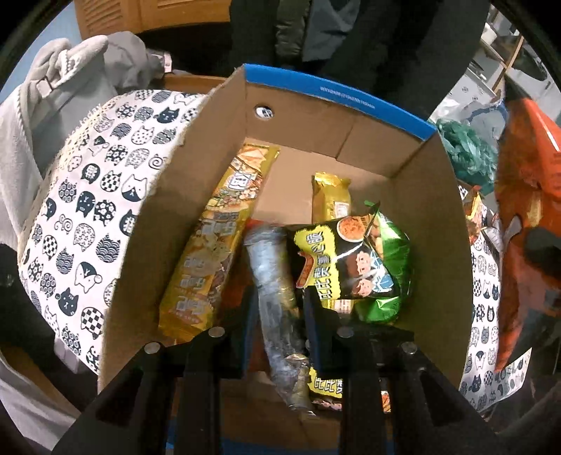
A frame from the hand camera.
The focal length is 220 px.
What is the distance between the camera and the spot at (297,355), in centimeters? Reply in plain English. The estimated depth of the spot at (297,355) from the camera is 13 centimeters.
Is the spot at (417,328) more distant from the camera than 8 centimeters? yes
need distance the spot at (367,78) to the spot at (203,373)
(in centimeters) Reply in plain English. The vector from the spot at (367,78) to the spot at (203,373) has a length of 60 centimeters.
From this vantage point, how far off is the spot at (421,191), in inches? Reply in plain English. Along the camera's viewing axis, the spot at (421,191) is 8 inches out.
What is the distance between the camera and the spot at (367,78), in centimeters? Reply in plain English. The estimated depth of the spot at (367,78) from the camera is 39 centimeters.
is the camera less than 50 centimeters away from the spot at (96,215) yes
